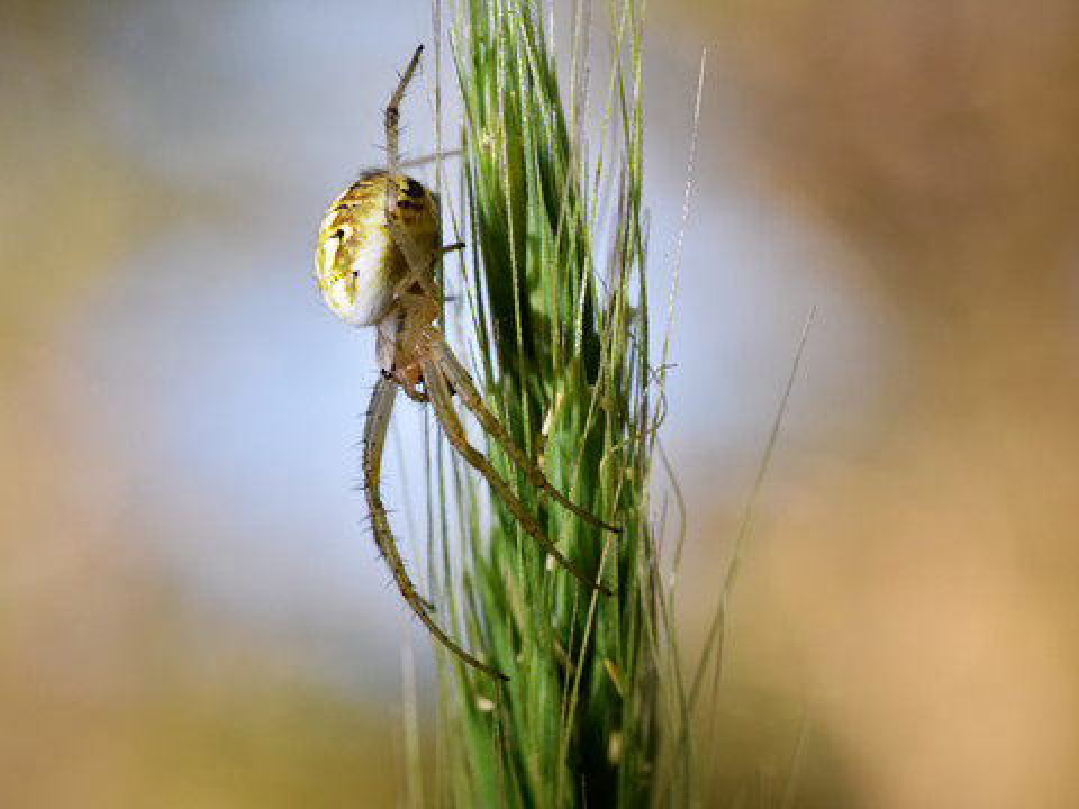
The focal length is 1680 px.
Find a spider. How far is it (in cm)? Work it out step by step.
Location: (410, 347)
Endpoints: (401, 77), (500, 675)
Size in pixels = √((500 − 401)² + (675 − 77)²) = 606 px
Real size ≈ 2.4 cm
Distance from the camera = focal length × real size / size in pixels = 1680 × 2.4 / 606 = 6.7 cm
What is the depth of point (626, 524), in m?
0.06
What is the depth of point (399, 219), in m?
0.07
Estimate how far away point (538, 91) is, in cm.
5.5
